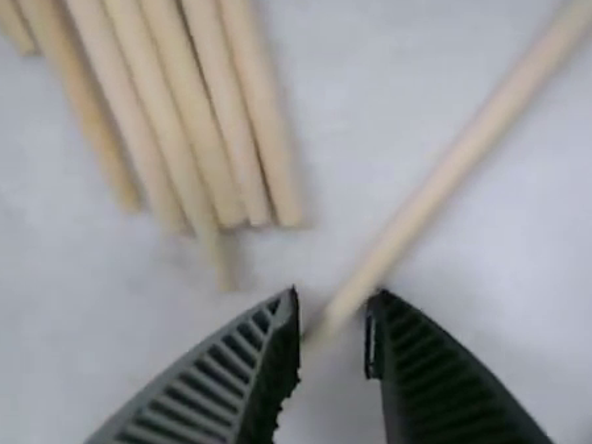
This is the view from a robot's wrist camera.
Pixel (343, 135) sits 12.2cm from the camera.
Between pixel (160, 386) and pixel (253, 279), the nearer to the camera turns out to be pixel (160, 386).
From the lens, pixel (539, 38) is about 11.0cm away.
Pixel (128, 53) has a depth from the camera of 11.4cm.
